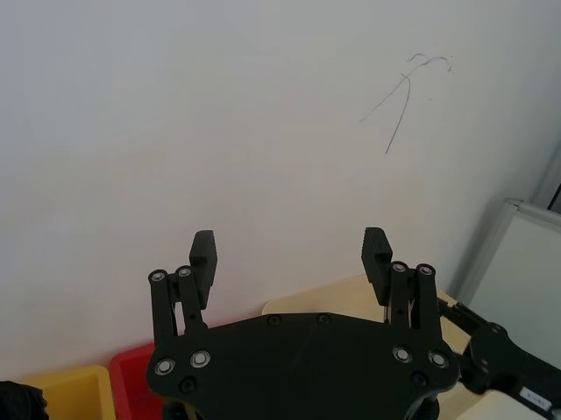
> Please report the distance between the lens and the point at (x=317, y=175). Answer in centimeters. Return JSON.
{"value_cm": 44.7}
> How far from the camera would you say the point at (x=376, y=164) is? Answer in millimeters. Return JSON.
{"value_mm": 495}
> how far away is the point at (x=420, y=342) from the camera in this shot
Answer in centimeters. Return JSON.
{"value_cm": 11.2}
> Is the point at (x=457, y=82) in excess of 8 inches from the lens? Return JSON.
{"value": true}
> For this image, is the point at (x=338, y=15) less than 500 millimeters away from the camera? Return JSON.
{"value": true}
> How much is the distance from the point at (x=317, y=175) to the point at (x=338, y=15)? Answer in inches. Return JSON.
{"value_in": 7.2}
